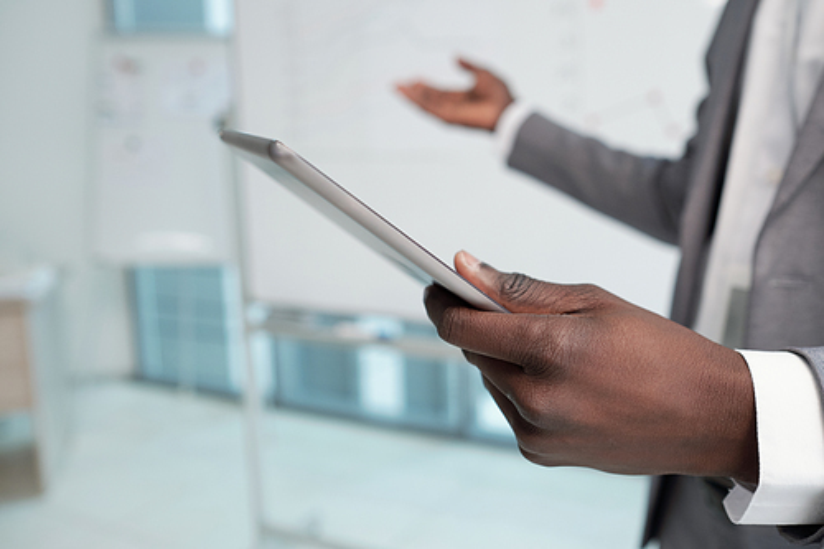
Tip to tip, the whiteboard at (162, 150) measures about 98 cm.
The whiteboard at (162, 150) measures 57 cm across.
